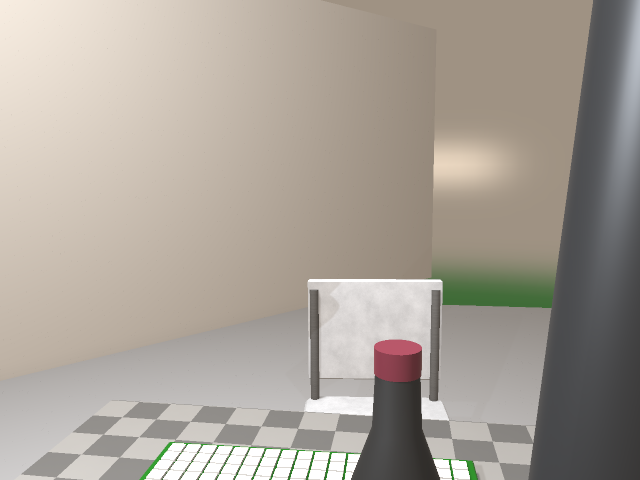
shallower of the spot at <569, 241> and the spot at <188, 453>:
the spot at <569, 241>
shallower of the spot at <342, 120> and the spot at <400, 276>:
the spot at <342, 120>
shallower of the spot at <168, 53> and the spot at <301, 454>:
the spot at <301, 454>
